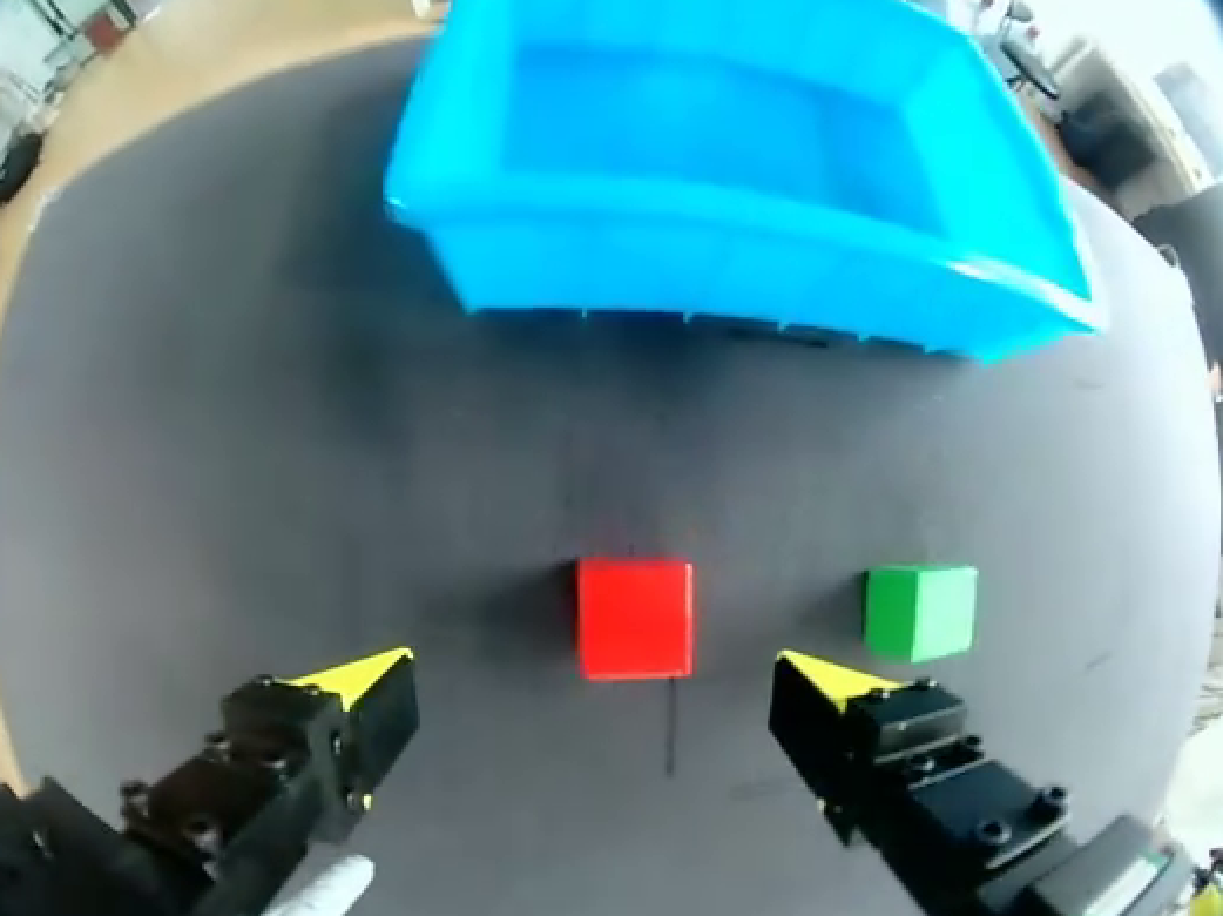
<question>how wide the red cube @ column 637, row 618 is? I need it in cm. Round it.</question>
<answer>3cm</answer>
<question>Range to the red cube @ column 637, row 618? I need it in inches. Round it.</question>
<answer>5in</answer>
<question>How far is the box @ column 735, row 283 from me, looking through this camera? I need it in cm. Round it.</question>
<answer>13cm</answer>
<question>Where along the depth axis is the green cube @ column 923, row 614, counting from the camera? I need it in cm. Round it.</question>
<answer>12cm</answer>
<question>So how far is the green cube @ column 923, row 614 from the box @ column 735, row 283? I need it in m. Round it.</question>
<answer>0.11m</answer>
